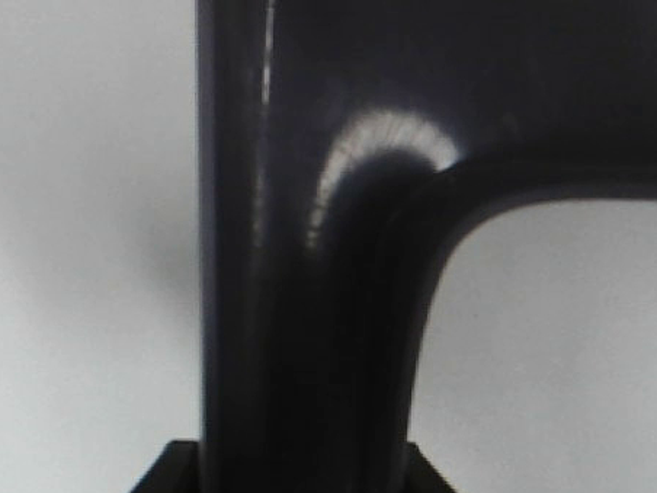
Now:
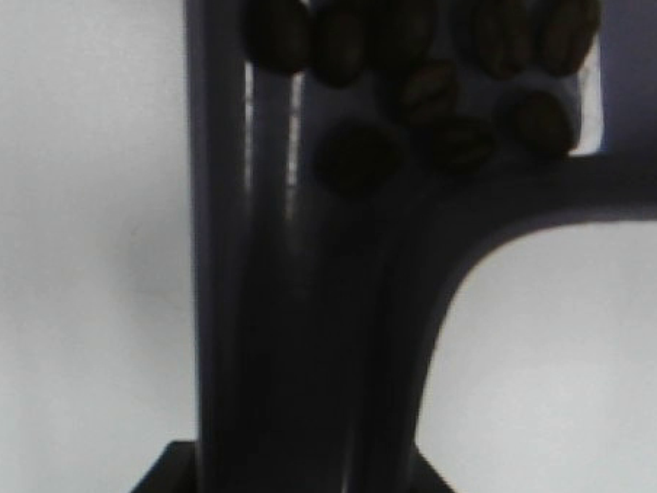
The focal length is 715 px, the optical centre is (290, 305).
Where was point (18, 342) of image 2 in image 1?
hidden
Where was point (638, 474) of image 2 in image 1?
out of view
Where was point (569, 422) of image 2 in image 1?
out of view
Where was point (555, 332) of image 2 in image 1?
out of view
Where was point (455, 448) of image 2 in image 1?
out of view
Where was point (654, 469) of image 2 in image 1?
out of view
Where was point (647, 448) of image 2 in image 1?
out of view
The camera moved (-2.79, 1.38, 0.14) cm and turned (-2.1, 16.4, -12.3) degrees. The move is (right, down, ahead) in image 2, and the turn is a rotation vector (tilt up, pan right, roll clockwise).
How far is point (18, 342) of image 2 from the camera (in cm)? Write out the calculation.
Match in image 1: hidden, so can't triangulate
Estimated depth: about 16.5 cm
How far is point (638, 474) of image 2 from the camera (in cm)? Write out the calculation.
Match in image 1: out of view, so can't triangulate
Estimated depth: about 19.9 cm
